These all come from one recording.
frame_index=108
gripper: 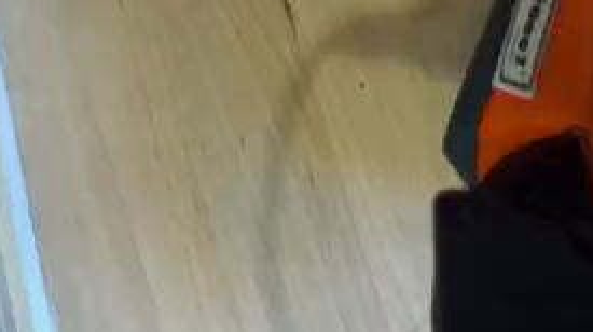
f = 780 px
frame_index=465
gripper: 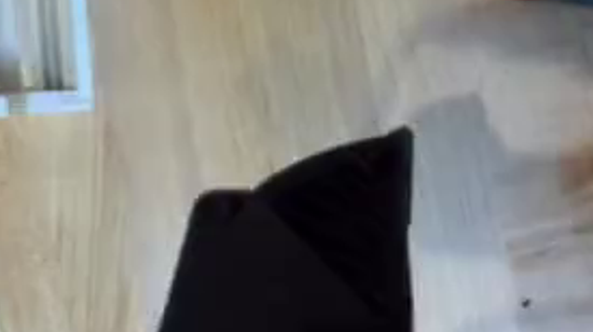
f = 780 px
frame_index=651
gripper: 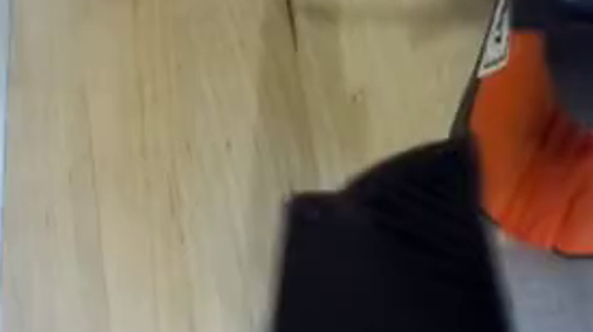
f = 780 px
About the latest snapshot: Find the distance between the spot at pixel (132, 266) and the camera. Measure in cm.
about 31.6 centimetres

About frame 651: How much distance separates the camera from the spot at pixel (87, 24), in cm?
about 34.6 centimetres

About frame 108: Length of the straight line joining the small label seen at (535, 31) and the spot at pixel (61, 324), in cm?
about 23.2 centimetres

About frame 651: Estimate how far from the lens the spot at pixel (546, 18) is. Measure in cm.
about 9.1 centimetres

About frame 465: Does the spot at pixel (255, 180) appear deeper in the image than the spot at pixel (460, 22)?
yes

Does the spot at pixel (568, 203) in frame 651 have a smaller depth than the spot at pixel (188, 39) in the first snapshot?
yes

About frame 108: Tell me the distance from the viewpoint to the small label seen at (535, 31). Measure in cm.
about 21.4 centimetres

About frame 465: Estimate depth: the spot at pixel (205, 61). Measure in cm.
about 37.0 centimetres

